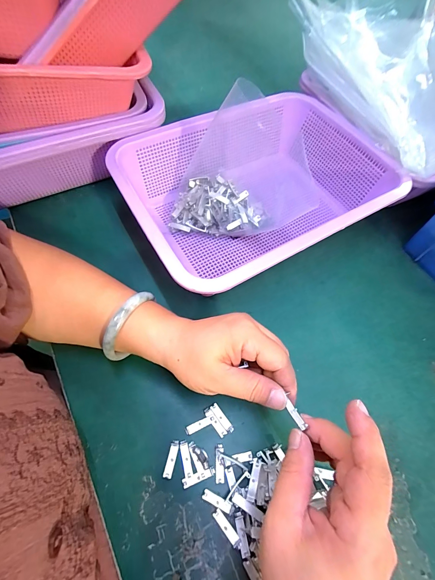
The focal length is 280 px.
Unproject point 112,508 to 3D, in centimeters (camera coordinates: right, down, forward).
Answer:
(-8.6, 17.9, 22.9)

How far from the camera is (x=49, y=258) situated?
25.6 cm

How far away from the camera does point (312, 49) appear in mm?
408

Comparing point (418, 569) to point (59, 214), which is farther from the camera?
point (59, 214)

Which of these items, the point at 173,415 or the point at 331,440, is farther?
the point at 173,415

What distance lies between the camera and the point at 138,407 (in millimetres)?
264

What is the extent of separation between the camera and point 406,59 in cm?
40.9

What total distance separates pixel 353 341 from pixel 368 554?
20.5cm

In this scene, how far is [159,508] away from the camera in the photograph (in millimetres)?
231

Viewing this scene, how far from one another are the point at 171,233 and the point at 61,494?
0.28m

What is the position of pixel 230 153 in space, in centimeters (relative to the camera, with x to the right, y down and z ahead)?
(1.8, -19.8, 40.5)

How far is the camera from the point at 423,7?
374mm

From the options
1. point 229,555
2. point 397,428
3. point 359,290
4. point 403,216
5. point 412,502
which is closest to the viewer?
point 229,555

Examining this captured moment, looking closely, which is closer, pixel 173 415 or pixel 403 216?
pixel 173 415

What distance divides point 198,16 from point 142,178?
621 millimetres

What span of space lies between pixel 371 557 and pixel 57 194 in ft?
1.51

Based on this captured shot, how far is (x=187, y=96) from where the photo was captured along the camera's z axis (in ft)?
1.77

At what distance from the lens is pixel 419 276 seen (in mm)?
360

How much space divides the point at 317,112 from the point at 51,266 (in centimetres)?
39.1

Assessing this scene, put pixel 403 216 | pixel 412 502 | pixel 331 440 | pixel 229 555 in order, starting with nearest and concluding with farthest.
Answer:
pixel 331 440, pixel 229 555, pixel 412 502, pixel 403 216

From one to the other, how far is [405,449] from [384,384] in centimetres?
5.9

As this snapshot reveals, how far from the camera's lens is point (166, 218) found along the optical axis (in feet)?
1.21

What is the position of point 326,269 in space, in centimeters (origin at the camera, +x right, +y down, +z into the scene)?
(13.9, -2.6, 35.7)
